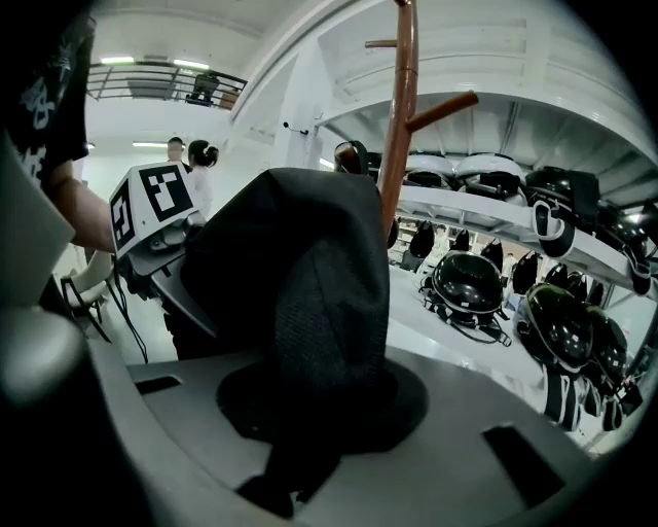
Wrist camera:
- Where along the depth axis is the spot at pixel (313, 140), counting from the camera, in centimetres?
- About 78.4 centimetres
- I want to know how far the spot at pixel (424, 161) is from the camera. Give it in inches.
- About 19.2 inches
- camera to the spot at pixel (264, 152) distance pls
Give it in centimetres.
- About 322.4 centimetres
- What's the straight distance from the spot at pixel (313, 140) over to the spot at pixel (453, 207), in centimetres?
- About 83.1 centimetres
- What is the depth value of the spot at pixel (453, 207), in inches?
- About 14.6 inches
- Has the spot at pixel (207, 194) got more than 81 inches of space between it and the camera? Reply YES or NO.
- NO
